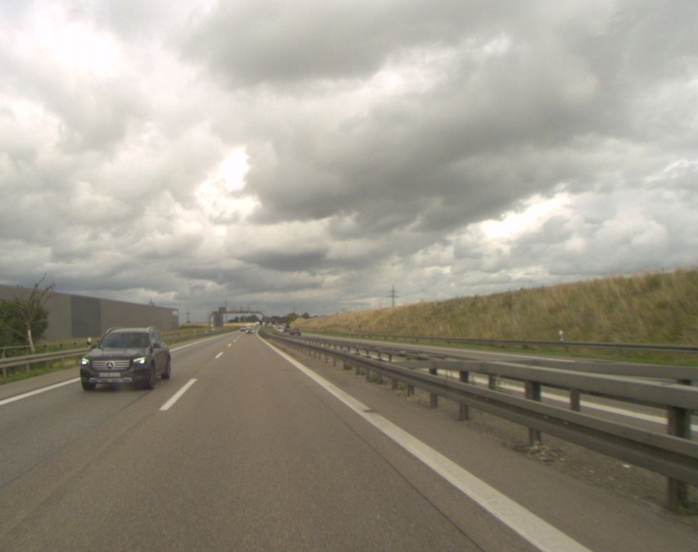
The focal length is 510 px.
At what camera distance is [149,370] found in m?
12.1

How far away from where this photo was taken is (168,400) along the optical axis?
37.0 ft

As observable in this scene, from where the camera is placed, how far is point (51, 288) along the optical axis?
24270mm

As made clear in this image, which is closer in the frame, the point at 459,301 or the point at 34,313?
the point at 34,313

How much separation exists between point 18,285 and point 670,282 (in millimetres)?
42901

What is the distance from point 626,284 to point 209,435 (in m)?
44.8

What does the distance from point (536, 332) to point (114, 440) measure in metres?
44.1

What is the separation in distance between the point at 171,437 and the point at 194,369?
42.2ft

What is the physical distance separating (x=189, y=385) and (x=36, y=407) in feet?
15.5

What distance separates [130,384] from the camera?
11815 millimetres

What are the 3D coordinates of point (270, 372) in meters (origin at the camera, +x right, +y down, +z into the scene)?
(-3.11, 3.57, 18.58)

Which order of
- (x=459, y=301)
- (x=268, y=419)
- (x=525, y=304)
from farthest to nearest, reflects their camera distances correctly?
(x=459, y=301) > (x=525, y=304) > (x=268, y=419)

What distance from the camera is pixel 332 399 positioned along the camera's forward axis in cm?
1176

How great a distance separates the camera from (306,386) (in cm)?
1413

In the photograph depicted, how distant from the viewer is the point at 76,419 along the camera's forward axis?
8.81 metres

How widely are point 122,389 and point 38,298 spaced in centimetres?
1616

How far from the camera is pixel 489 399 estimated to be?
1118 cm

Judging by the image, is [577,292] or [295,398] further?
[577,292]

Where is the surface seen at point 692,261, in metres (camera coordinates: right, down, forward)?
(22.80, -0.67, 41.52)

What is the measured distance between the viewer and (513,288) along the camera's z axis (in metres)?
65.2

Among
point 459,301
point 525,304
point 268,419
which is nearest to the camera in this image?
point 268,419

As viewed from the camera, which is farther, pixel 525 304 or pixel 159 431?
pixel 525 304

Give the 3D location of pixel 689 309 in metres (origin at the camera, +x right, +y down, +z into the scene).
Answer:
(19.49, 2.29, 35.36)
